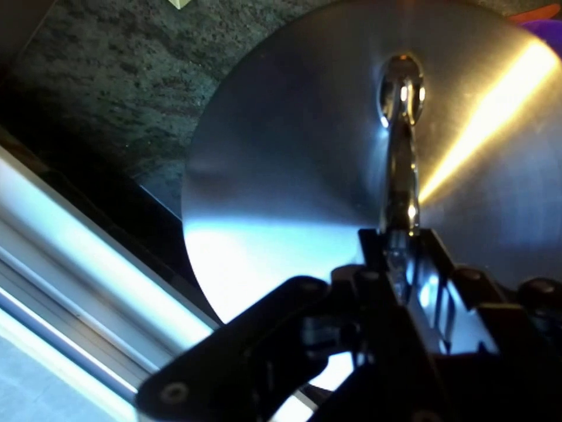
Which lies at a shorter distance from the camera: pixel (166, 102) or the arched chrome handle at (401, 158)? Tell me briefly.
Going with the arched chrome handle at (401, 158).
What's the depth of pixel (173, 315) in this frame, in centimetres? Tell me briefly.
Pixel (173, 315) sits about 49.4 centimetres away.
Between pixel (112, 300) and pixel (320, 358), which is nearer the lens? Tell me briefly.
Pixel (320, 358) sits closer.
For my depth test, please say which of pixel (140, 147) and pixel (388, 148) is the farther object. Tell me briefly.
Pixel (140, 147), it's more distant.
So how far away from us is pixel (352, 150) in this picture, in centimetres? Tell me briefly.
Approximately 17.3 centimetres.
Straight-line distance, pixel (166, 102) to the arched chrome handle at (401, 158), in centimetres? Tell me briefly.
Roughly 42.3 centimetres in a straight line.
